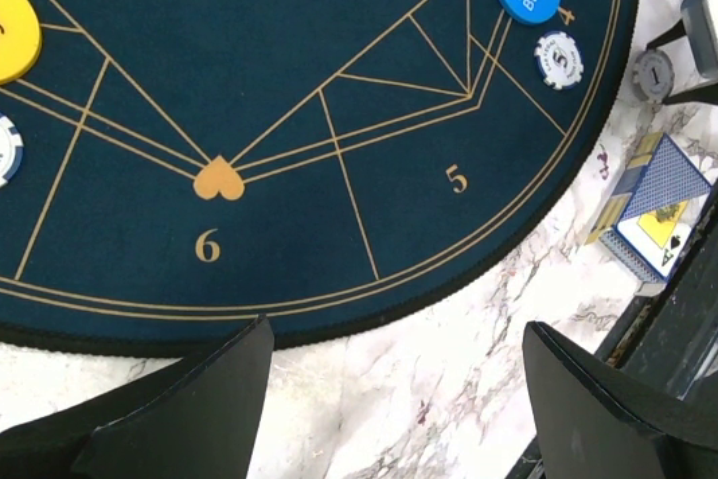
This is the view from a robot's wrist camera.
How far must the end effector move forward until its tips are level with the chip at (4, 145)?
(1) 5.5 centimetres
(2) 10.3 centimetres
Answer:
2
What's the distance between the gripper's fingertips and the yellow disc at (14, 32)?
(1) 22.1 centimetres
(2) 13.1 centimetres
Answer:
1
How far should you strafe to line up with the chip at (4, 145)?
(1) 17.2 centimetres left
(2) 17.2 centimetres right
Answer:
1
